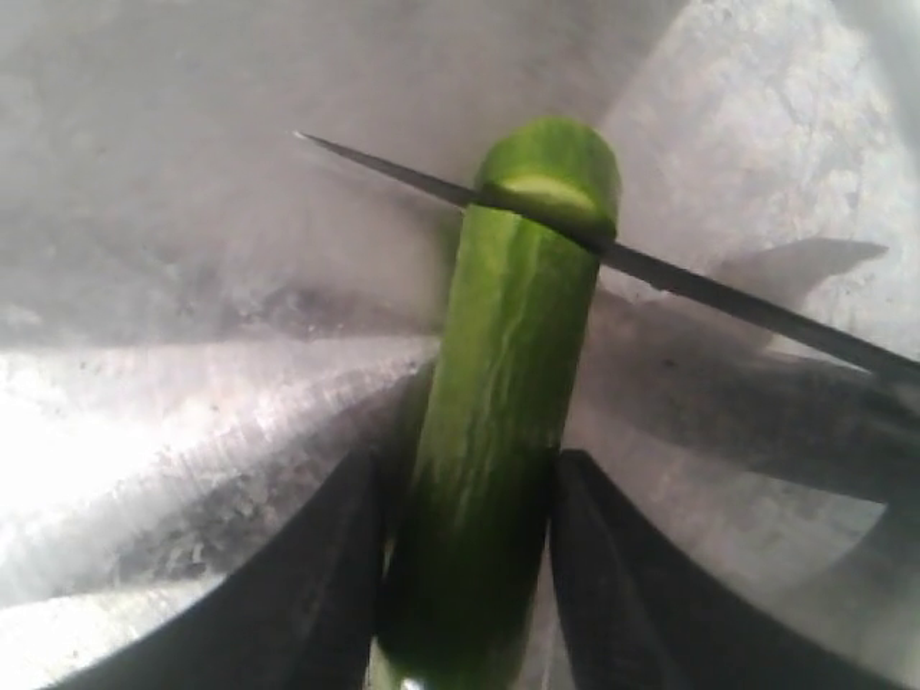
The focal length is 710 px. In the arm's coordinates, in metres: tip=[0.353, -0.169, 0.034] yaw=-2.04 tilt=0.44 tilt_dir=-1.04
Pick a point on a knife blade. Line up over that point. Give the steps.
Knife blade: at (705, 288)
Going straight down, the gripper lands at: (453, 488)
Error right in the picture: about 0.052 m
Error up in the picture: about 0.037 m
Picture right, in the arm's axes = (cos(yaw), sin(yaw)) = (cos(-2.04), sin(-2.04)) = (-0.452, -0.892)
Picture up, in the arm's axes = (-sin(yaw), cos(yaw)) = (0.892, -0.452)
Move = error right * picture right + error up * picture up = 0.052 * (-0.452, -0.892) + 0.037 * (0.892, -0.452) = (0.009, -0.063) m
Goal = tip + move = (0.353, -0.169) + (0.009, -0.063) = (0.362, -0.232) m
Distance to move = sqrt(0.009^2 + (-0.063)^2) = 0.064 m
Lined up to begin with (within 0.02 m)? 0.064 >= 0.02, so no
